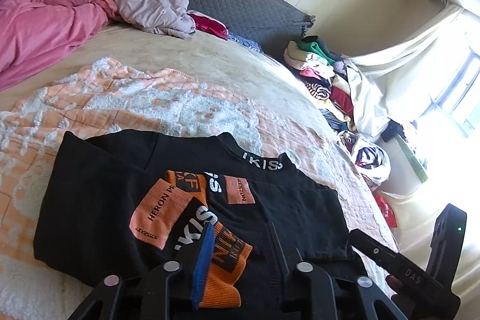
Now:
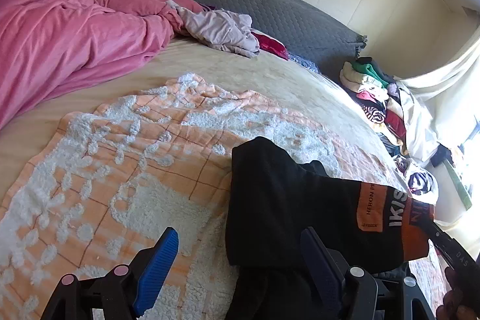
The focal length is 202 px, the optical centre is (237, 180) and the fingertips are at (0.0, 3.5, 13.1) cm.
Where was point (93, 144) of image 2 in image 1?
[5, 140]
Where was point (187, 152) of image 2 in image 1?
[82, 135]
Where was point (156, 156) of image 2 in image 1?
[53, 143]
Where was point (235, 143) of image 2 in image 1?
[131, 122]
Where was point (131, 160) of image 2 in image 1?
[32, 150]
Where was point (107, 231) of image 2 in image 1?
[9, 220]
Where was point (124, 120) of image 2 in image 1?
[30, 113]
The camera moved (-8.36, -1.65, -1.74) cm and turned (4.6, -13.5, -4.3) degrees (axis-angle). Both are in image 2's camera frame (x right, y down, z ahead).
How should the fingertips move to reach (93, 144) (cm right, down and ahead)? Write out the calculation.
Match in image 1: (5, 140)
Lens distortion: too large to triangulate
Depth by eye ≈ 22.1 cm
Right of the camera ≈ -19.8 cm
Down from the camera ≈ -5.0 cm
From the fingertips = (right, down, depth) - fingertips = (-19.8, -5.0, 22.1) - (0.0, 3.5, 13.1) = (-19.8, -8.5, 9.0) cm
Would the fingertips close on that exact spot? no
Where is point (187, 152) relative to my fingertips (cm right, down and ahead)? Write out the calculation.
Match in image 1: (82, 135)
Lens distortion: too large to triangulate
Depth by eye ≈ 27.8 cm
Right of the camera ≈ -7.1 cm
Down from the camera ≈ -4.1 cm
From the fingertips = (right, down, depth) - fingertips = (-7.1, -4.1, 27.8) - (0.0, 3.5, 13.1) = (-7.1, -7.6, 14.7) cm
Would the fingertips close on that exact spot? no
